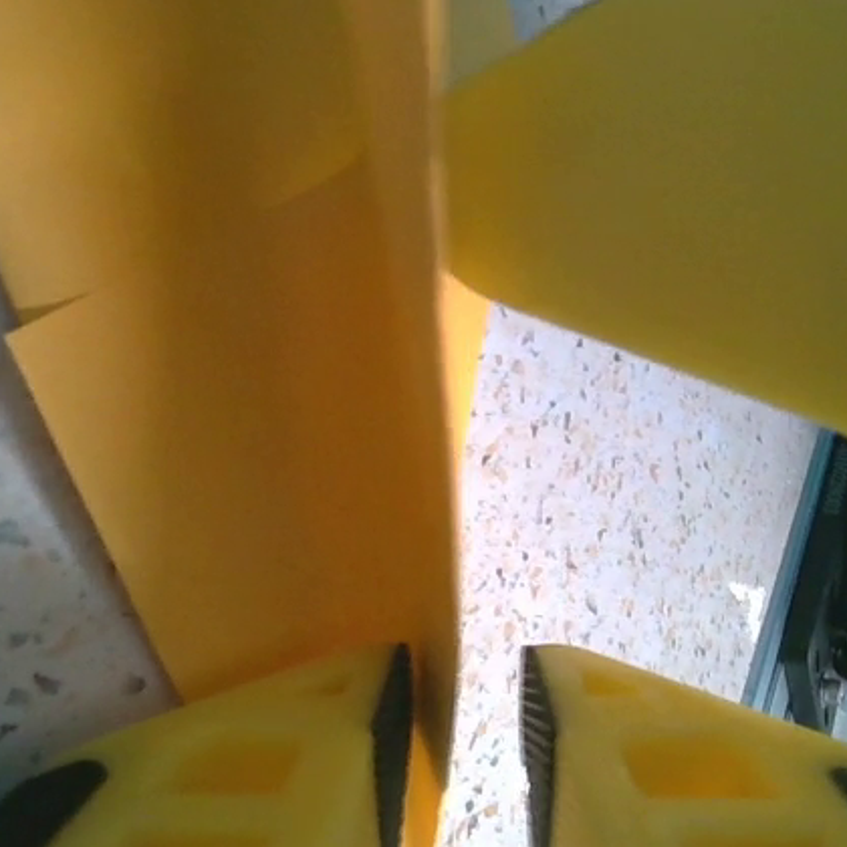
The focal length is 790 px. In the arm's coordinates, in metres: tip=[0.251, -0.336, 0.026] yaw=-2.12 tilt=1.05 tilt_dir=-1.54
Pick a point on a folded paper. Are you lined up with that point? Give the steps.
Folded paper: pixel (253, 396)
Where the gripper would land, going straight down: (428, 673)
Error right in the picture ~ -0.022 m
Error up in the picture ~ 0.034 m
Picture right, in the arm's axes = (cos(yaw), sin(yaw)) = (cos(-2.12), sin(-2.12)) = (-0.522, -0.853)
Picture up, in the arm's axes = (-sin(yaw), cos(yaw)) = (0.853, -0.522)
Move = error right * picture right + error up * picture up = -0.022 * (-0.522, -0.853) + 0.034 * (0.853, -0.522) = (0.040, 0.001) m
Target = tip + move = (0.251, -0.336) + (0.040, 0.001) = (0.291, -0.335) m
Distance to move = sqrt(0.040**2 + 0.001**2) = 0.040 m
Lined up (within 0.02 m)? 0.040 >= 0.02, so no
